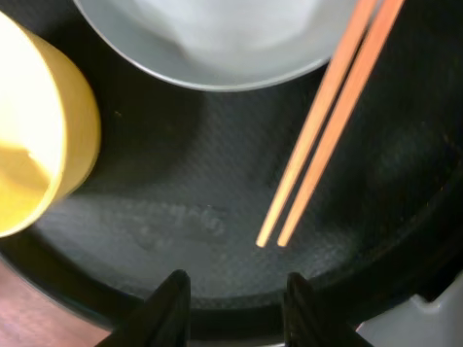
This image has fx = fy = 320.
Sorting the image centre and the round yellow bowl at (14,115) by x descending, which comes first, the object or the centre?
The centre.

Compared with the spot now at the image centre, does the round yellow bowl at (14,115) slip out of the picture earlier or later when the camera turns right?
Earlier.

